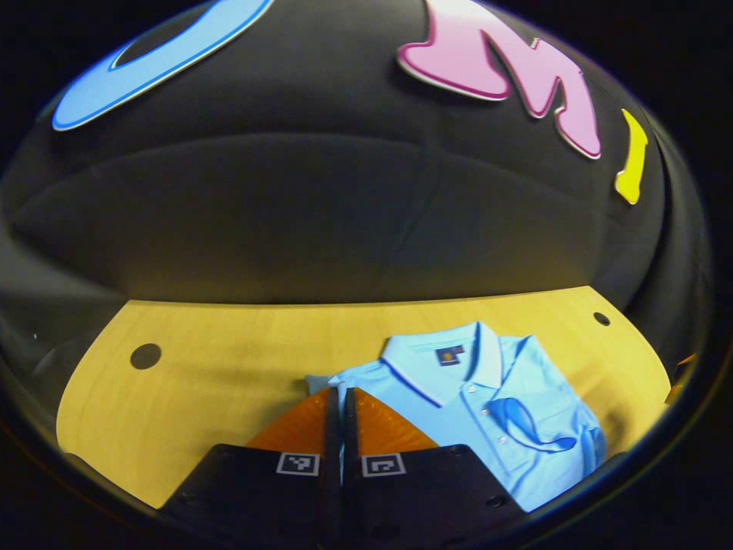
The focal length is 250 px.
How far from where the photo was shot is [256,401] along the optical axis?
199 millimetres

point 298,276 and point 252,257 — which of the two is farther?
point 298,276

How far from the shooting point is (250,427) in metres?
0.171

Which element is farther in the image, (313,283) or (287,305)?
(287,305)

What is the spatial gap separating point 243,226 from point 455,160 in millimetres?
218

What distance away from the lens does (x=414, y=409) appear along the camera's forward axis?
0.211 meters

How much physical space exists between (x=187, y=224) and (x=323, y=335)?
223 millimetres

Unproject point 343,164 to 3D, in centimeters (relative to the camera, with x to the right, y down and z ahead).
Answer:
(-1.7, -10.6, 18.7)

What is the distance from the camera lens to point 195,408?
168mm

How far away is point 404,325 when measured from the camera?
0.334 metres

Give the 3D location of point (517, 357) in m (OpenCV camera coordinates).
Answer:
(0.211, 0.124, 0.273)

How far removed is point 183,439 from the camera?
0.129m

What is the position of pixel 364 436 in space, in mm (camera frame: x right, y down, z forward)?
(1, 77, 82)

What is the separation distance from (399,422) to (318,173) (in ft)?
0.686

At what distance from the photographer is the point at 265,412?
19.0 centimetres

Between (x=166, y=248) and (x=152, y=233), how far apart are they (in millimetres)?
30

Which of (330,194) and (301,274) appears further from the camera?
(301,274)

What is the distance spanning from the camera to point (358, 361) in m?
0.270

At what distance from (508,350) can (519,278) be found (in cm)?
15.3

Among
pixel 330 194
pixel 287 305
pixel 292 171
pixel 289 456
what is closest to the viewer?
pixel 289 456

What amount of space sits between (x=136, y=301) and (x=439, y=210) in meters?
0.510

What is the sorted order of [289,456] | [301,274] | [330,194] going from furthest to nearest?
1. [301,274]
2. [330,194]
3. [289,456]

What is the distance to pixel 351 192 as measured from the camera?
20.9 cm
